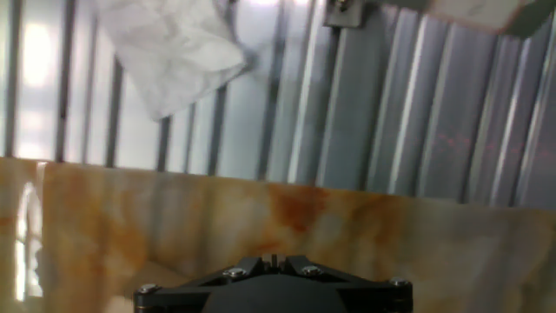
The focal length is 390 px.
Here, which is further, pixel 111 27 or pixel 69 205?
pixel 69 205

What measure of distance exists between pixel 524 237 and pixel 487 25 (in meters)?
0.254

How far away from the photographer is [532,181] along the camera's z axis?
12.14 inches

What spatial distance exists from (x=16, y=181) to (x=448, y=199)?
1.119 ft

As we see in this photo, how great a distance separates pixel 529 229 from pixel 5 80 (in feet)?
1.390

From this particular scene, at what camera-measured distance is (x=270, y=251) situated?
316mm

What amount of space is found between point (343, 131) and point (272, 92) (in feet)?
0.207

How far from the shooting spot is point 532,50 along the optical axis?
296 mm

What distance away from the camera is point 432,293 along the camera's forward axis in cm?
31.9

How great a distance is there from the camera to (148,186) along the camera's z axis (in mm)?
310

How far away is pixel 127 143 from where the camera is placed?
30.7 cm

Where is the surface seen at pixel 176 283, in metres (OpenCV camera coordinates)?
(-0.084, 0.106, 0.321)

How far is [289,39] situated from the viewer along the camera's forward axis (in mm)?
297

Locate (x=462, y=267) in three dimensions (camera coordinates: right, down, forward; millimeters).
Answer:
(146, 91, 315)

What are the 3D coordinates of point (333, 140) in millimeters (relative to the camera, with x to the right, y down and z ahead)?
(41, -10, 306)

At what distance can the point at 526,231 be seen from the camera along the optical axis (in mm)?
312

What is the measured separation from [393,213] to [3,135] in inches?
12.27

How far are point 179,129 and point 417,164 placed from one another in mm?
188

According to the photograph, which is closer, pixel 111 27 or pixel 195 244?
pixel 111 27

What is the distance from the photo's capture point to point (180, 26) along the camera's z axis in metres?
0.287
